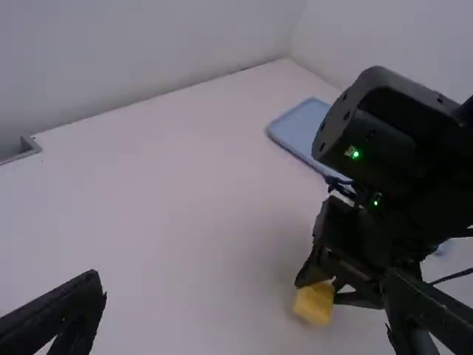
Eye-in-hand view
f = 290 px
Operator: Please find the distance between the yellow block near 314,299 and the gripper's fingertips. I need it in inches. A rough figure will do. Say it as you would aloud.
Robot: Nine inches.
